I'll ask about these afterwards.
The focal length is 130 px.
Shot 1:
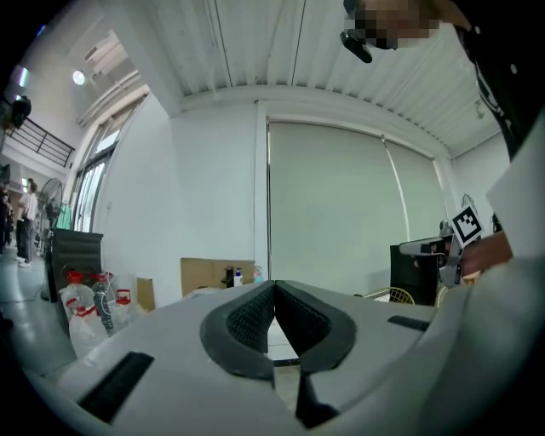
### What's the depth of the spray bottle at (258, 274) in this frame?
78.5 centimeters

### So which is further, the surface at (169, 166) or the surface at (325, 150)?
the surface at (325, 150)

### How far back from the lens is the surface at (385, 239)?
117.7 centimeters

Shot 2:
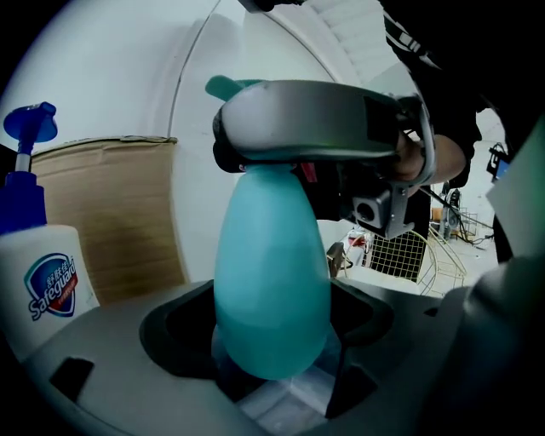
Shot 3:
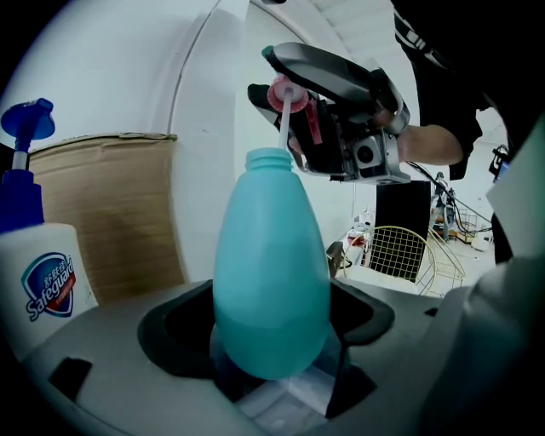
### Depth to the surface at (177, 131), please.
12.6 centimeters

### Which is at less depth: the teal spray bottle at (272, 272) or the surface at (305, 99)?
the teal spray bottle at (272, 272)

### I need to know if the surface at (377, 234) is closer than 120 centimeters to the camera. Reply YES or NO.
YES

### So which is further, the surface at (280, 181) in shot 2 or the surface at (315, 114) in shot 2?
the surface at (280, 181) in shot 2

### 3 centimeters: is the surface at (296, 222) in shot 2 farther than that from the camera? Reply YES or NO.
YES

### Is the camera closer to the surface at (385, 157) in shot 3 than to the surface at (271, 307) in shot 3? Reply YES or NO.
NO

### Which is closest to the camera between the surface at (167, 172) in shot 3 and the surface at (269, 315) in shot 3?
the surface at (269, 315) in shot 3

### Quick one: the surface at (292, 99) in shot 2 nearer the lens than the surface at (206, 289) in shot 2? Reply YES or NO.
YES

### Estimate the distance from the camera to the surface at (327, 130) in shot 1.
138.3 centimeters

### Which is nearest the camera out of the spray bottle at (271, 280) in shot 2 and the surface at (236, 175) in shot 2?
the spray bottle at (271, 280) in shot 2

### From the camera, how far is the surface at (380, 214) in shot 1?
122.0 centimeters

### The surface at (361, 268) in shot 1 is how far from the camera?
111.9 centimeters

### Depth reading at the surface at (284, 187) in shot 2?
6.4 centimeters

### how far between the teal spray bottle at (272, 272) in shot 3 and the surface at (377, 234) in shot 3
108.1 centimeters

